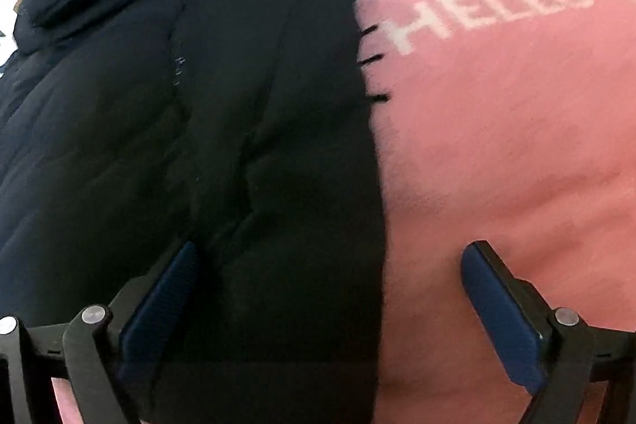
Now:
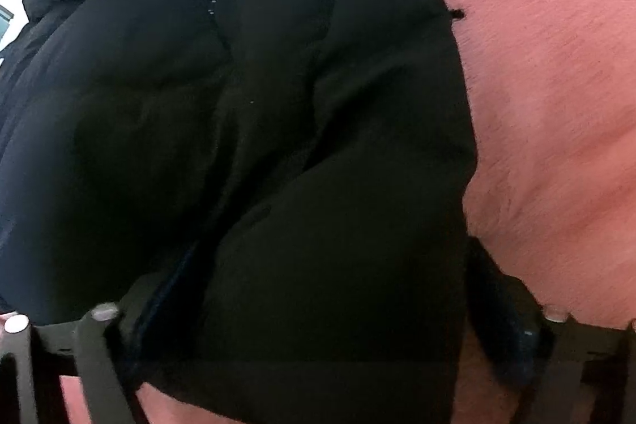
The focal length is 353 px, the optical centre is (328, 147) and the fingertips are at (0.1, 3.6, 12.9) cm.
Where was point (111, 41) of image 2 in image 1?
[90, 106]
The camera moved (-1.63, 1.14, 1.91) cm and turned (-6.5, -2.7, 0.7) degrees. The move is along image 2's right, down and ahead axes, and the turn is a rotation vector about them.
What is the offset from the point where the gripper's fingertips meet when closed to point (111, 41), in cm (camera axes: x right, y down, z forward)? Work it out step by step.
In image 1: (90, 106)
Lens distortion: too large to triangulate
Estimated depth ≈ 14.0 cm
Right of the camera ≈ -10.4 cm
Down from the camera ≈ -5.1 cm
From the fingertips = (right, down, depth) − fingertips = (-10.4, -5.1, 14.0) − (0.1, 3.6, 12.9) = (-10.5, -8.7, 1.1) cm
Would the fingertips close on that exact spot? no
